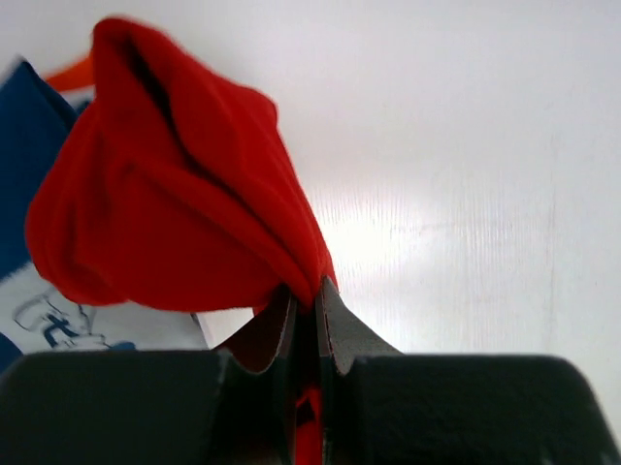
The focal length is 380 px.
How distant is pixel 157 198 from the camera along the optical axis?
0.412 ft

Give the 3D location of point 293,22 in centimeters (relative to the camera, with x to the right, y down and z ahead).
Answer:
(-1.7, -19.5, 34.1)

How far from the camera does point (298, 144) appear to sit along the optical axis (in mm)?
357

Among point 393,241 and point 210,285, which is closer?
point 210,285

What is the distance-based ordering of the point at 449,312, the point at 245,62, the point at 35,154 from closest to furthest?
the point at 35,154 → the point at 245,62 → the point at 449,312

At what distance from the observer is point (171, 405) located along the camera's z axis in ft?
0.10

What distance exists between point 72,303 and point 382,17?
1.164ft

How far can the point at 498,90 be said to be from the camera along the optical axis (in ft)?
1.26

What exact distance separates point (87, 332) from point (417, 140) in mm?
328

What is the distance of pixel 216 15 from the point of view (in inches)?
12.97

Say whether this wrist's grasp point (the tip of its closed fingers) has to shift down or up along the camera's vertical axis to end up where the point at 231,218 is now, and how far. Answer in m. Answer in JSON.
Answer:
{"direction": "up", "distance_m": 0.023}

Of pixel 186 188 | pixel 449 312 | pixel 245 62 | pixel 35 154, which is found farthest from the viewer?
pixel 449 312

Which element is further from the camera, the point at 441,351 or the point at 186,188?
the point at 441,351

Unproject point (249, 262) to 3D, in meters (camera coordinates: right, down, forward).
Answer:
(-0.021, 0.008, 0.126)

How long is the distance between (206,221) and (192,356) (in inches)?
3.76

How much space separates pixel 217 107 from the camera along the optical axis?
0.385 ft

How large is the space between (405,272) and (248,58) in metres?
0.26

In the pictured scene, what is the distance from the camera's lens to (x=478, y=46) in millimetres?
375

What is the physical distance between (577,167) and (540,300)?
0.504ft

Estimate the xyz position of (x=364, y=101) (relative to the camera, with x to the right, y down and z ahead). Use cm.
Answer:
(4.9, -13.1, 36.2)

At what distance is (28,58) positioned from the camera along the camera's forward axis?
0.31m

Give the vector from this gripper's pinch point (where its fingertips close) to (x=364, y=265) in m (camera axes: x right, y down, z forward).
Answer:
(0.054, 0.010, 0.235)

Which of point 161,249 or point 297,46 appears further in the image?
point 297,46

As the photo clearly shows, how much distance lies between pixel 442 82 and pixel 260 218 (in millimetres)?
325

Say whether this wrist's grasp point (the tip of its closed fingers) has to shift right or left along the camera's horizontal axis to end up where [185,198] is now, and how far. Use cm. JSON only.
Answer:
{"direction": "left", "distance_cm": 3.8}

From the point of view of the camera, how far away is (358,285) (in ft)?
1.27

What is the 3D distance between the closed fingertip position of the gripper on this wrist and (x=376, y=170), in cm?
24.8
